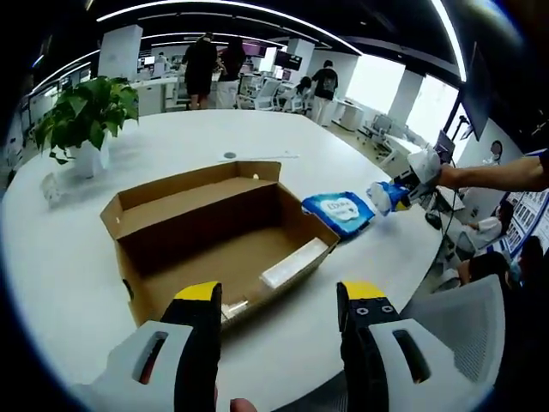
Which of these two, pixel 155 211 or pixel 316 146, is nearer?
pixel 155 211

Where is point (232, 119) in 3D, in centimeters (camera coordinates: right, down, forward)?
(-24.1, -42.6, 81.8)

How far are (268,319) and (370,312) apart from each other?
20.8cm

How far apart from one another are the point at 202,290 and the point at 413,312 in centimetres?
41.7

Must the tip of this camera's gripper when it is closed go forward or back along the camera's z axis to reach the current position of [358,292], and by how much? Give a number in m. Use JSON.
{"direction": "back", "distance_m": 0.032}

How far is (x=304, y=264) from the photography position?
9.66 inches

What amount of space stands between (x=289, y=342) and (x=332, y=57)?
7.259m

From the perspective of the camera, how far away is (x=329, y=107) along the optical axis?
362.7 centimetres

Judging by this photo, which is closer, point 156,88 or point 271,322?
point 271,322

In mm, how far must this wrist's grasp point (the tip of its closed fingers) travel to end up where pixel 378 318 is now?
77

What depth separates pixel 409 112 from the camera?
133.25 inches

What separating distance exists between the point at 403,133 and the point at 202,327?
463.2 cm

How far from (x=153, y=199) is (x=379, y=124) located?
482.9 centimetres

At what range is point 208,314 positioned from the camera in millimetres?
67

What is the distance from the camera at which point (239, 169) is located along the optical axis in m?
0.433

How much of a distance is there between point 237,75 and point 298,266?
2.951 meters

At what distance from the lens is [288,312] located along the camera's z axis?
9.73 inches

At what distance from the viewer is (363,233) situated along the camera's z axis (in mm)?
420

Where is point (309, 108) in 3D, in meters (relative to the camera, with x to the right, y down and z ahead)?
(0.624, -2.121, 3.576)

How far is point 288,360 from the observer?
187 millimetres

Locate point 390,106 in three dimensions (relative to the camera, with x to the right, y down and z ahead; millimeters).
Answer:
(3008, -2681, 3771)

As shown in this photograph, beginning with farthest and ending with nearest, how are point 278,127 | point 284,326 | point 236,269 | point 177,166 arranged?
point 278,127 > point 177,166 > point 236,269 > point 284,326

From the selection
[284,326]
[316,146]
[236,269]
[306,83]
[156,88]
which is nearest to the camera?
[284,326]

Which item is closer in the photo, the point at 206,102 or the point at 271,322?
the point at 271,322

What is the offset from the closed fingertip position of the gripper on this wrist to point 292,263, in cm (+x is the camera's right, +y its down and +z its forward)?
(1.9, 3.2, 11.8)

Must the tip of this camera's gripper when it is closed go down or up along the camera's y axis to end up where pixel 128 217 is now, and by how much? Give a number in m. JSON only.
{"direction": "up", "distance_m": 0.028}

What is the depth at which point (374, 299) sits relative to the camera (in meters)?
0.081
